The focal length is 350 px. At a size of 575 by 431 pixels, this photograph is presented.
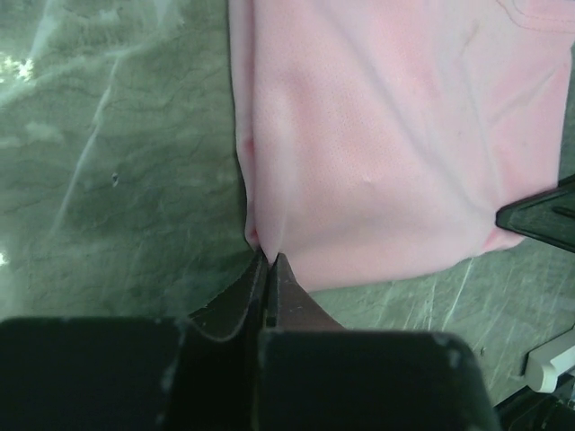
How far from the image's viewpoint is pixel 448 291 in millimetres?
253

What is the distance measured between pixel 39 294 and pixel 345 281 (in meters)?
0.13

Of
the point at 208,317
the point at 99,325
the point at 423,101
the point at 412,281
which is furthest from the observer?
the point at 412,281

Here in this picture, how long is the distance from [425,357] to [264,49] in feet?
0.41

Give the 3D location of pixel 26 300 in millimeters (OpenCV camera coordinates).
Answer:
(-80, 25, 107)

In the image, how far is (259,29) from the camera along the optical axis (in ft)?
0.42

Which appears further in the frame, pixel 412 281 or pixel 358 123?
pixel 412 281

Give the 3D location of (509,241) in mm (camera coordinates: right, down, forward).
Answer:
(168, 18, 261)

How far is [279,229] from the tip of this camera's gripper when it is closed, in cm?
1.4

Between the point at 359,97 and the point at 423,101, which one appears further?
the point at 423,101

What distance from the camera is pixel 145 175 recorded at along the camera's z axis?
4.75 inches

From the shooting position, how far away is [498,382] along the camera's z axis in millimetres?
341

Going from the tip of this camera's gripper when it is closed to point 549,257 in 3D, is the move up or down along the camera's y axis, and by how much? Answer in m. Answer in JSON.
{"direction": "down", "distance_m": 0.023}

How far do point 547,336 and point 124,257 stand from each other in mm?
469

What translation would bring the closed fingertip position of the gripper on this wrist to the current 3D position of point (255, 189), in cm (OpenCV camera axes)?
(-0.6, -2.9, -0.8)

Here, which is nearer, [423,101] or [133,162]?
[133,162]

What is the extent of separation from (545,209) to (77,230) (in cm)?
27.6

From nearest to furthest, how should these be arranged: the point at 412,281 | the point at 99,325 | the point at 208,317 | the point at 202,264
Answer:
1. the point at 99,325
2. the point at 208,317
3. the point at 202,264
4. the point at 412,281

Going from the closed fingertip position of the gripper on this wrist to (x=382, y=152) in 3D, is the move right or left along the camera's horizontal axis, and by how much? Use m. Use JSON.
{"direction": "right", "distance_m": 0.051}

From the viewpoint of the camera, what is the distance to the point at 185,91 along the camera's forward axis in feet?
0.40

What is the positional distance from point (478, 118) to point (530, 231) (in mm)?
93

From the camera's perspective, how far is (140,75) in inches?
4.49

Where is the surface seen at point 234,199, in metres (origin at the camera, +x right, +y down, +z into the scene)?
(-0.021, -0.007, 0.142)

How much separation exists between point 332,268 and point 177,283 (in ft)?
0.24

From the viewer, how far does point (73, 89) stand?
0.10 metres

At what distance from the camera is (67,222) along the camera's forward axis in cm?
11.0

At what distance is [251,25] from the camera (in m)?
0.13
